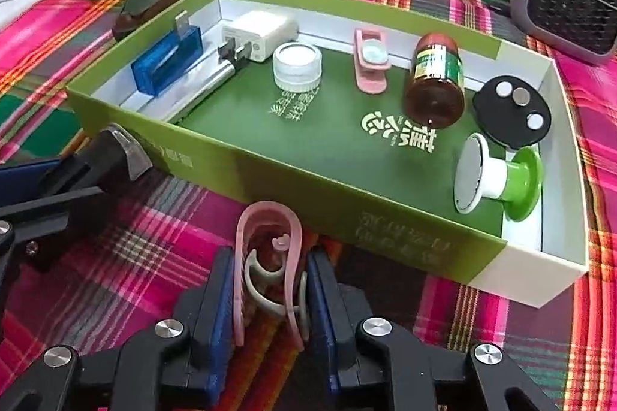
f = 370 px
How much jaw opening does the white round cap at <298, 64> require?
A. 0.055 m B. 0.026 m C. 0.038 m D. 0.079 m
B. 0.026 m
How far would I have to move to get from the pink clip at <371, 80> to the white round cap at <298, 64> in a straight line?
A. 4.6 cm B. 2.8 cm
A. 4.6 cm
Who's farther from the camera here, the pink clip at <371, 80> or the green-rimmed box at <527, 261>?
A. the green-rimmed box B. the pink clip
B. the pink clip
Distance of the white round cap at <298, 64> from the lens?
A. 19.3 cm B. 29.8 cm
A. 19.3 cm
